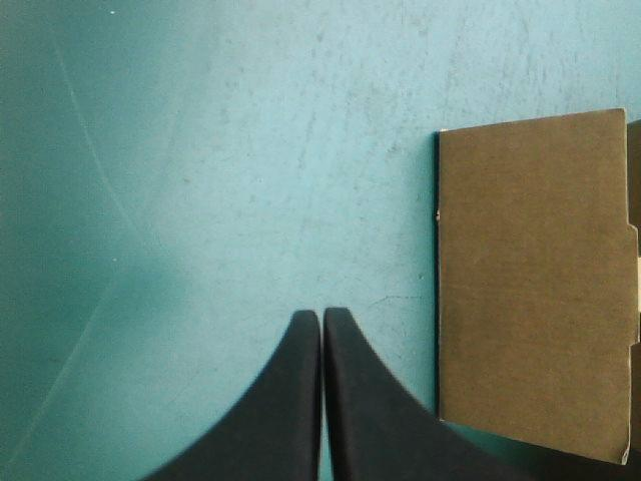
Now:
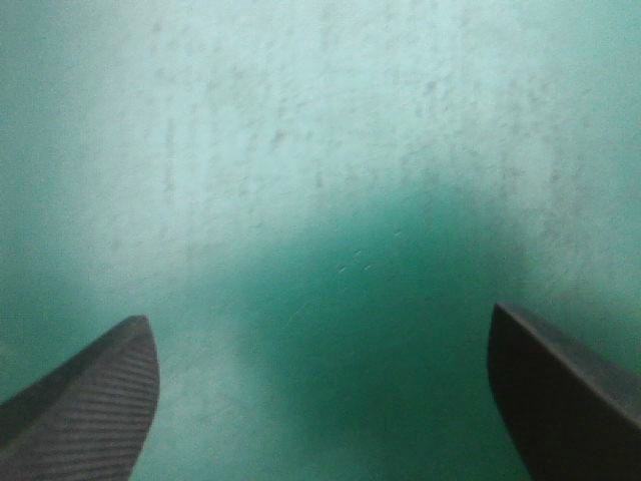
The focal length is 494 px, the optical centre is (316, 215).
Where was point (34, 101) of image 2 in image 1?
[219, 70]
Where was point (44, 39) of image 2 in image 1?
[238, 25]
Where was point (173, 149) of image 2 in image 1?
[310, 136]
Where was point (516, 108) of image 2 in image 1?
hidden
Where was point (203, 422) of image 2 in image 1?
hidden
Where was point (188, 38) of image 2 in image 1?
[342, 51]
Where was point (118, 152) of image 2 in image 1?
[269, 127]
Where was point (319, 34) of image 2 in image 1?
[445, 74]
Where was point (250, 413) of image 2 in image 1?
hidden
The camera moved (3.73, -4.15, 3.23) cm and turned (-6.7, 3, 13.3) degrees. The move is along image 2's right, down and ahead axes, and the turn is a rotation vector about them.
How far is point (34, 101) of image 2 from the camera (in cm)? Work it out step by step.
Match in image 1: (219, 70)
Lens distortion: small
Corrected for the turn = (219, 70) rotated by (6.7, -3, -13.3) degrees = (148, 34)
Shift in x = 148 - 34 = 114 px
Pixels from centre = 148 - 316 = -168 px
Depth = (focal length · move right - pixels from centre · move ahead) / shift = (494 · 3.73 - (-168) · 3.23) / 114 = (1842.62 - (-542.64)) / 114 = 2385.26 / 114 = 20.9 cm
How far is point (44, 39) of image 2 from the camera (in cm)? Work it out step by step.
Match in image 1: (238, 25)
Lens distortion: small
Corrected for the turn = (238, 25) rotated by (6.7, -3, -13.3) degrees = (155, -19)
Shift in x = 155 - 44 = 111 px
Pixels from centre = 155 - 316 = -161 px
Depth = (focal length · move right - pixels from centre · move ahead) / shift = (494 · 3.73 - (-161) · 3.23) / 111 = (1842.62 - (-520.03)) / 111 = 2362.65 / 111 = 21.3 cm
